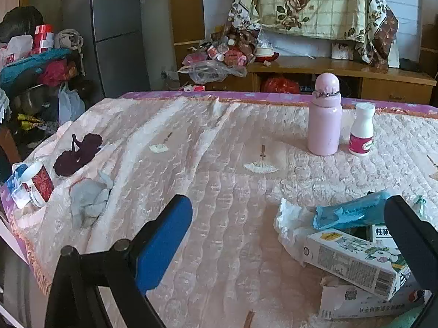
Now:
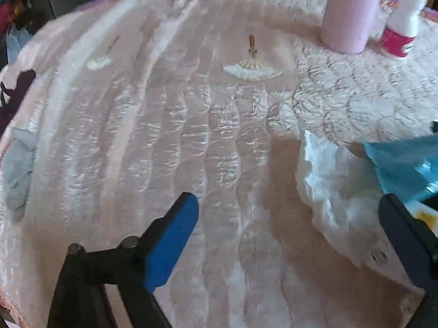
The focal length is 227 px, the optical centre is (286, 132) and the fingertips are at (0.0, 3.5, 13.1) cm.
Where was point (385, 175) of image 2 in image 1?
[322, 218]
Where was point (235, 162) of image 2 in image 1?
[245, 213]
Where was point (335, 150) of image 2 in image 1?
[299, 209]
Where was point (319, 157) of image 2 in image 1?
[288, 211]
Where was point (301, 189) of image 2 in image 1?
[274, 223]
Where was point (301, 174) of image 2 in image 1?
[276, 217]
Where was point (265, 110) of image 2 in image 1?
[264, 189]
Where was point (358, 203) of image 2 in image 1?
[301, 229]
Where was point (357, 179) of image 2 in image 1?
[307, 222]
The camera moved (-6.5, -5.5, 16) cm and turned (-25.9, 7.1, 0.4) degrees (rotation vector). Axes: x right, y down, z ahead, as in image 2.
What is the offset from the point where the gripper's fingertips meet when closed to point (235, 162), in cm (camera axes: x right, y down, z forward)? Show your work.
In image 1: (245, 213)
Lens distortion: too large to triangulate
Estimated depth ≈ 18.7 cm
Right of the camera ≈ -4.4 cm
Down from the camera ≈ 2.5 cm
Offset = (right, down, depth) − fingertips = (-4.4, 2.5, 18.7) − (0.0, 3.5, 13.1) = (-4.4, -1.0, 5.6) cm
Would the fingertips close on that exact spot? no
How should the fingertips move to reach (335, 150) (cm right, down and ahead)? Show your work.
In image 1: (299, 209)
Lens distortion: small
Without the rotation = (299, 209) rotated by (25.9, -7.1, -0.4) degrees = (271, 103)
Shift in x = 271 − 335 = -64 px
Pixels from centre = 271 − 286 = -15 px
Depth = (focal length × move right − pixels from centre × move ahead) ÷ shift = (227 × (-6.5) − (-15) × 16) ÷ (-64) = (-1475.5 − (-240)) ÷ (-64) = -1235.5 ÷ (-64) = 19.3 cm
Right of the camera = (x − centre x) × depth ÷ focal length = (335 − 286) × 19.3 ÷ 227 = 4.2 cm
Down from the camera = (y − centre y) × depth ÷ focal length = (150 − 132) × 19.3 ÷ 227 = 1.5 cm
Offset = (right, down, depth) − fingertips = (4.2, 1.5, 19.3) − (0.0, 3.5, 13.1) = (4.2, -2.0, 6.2) cm
Would the fingertips close on that exact spot? no
